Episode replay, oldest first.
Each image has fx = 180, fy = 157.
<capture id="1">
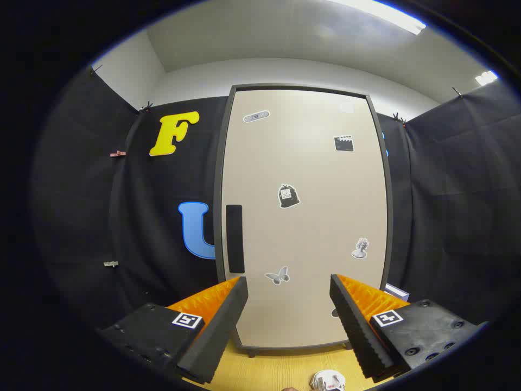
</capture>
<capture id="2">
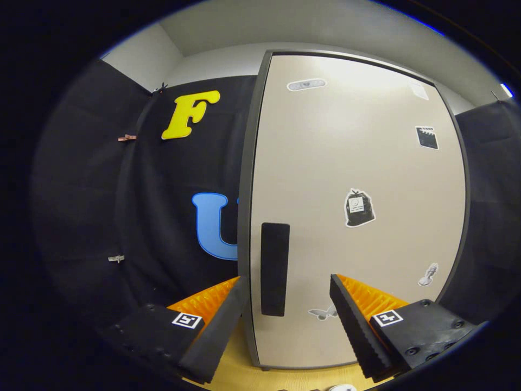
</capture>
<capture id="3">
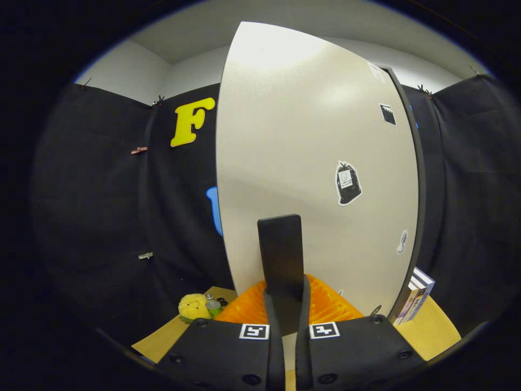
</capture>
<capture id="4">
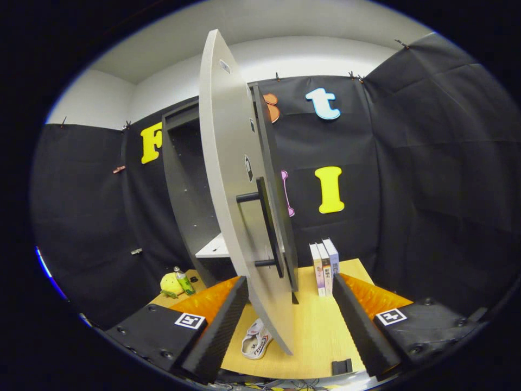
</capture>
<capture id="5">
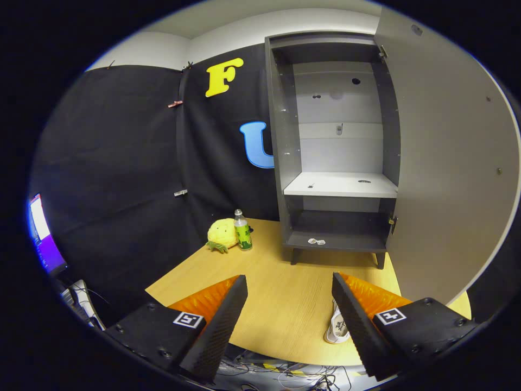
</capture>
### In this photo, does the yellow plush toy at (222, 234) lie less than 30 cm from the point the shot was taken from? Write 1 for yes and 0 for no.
0

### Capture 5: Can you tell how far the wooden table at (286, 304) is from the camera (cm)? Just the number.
45.0

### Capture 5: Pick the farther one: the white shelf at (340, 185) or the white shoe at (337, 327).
white shelf

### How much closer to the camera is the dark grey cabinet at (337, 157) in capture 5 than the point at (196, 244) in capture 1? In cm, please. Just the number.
10.6

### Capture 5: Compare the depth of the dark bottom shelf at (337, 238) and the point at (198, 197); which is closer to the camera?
dark bottom shelf at (337, 238)

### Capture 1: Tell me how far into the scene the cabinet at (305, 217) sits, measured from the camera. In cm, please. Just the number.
32.1

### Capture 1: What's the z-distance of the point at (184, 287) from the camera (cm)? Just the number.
74.3

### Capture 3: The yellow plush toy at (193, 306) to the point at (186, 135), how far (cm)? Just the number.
96.1

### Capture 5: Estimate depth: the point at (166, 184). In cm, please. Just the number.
102.9

